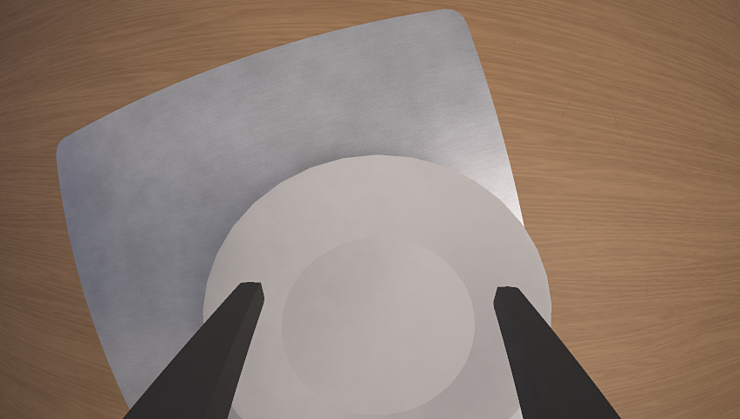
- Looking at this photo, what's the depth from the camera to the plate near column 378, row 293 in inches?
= 7
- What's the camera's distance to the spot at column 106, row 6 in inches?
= 7
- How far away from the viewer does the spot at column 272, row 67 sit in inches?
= 7
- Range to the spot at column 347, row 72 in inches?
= 7
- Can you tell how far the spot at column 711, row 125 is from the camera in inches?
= 7
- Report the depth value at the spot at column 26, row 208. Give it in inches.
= 7
